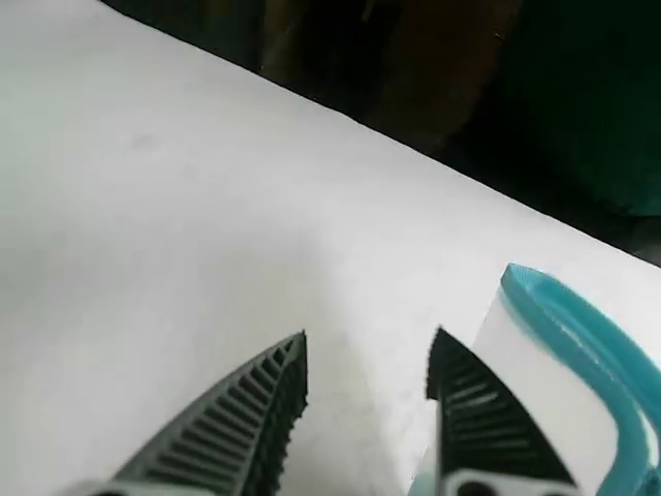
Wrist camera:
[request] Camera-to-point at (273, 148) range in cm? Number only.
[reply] 41.1
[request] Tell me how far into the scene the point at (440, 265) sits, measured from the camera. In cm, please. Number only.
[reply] 41.1
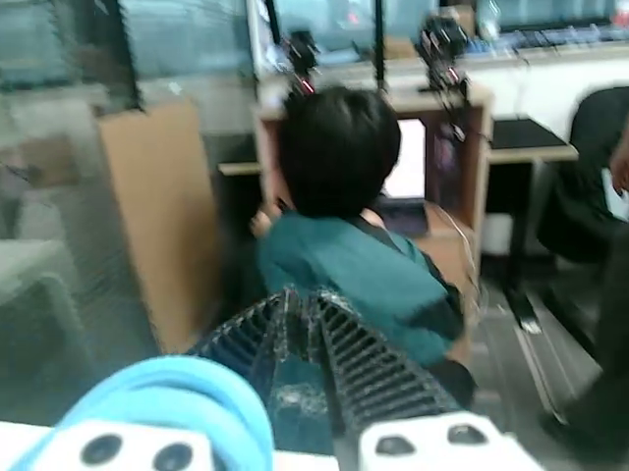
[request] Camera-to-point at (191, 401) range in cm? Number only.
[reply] 8.3
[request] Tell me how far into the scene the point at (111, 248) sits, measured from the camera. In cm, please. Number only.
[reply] 108.3
